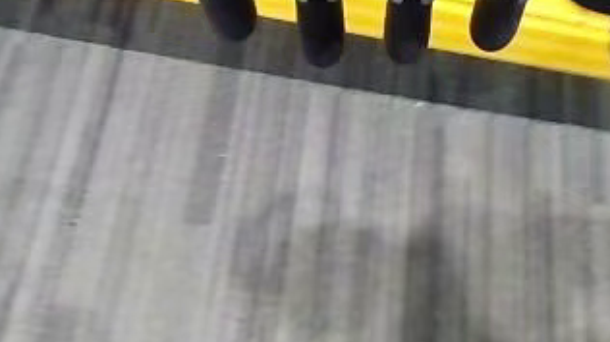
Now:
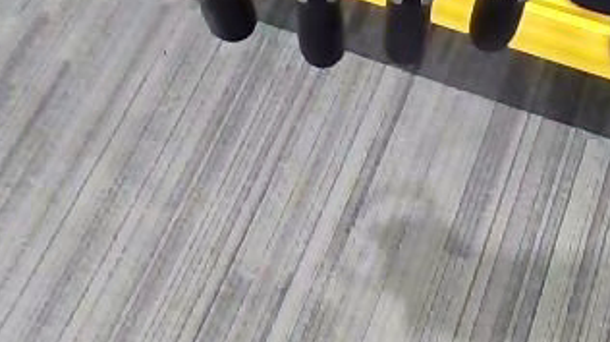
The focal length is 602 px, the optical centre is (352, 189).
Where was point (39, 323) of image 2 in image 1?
out of view
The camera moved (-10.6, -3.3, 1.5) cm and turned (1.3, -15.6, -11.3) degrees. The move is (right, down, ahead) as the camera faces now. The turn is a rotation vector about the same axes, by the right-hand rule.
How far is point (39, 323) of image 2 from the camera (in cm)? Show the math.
Same point in image 1: out of view, so can't triangulate
Depth ~ 63.4 cm
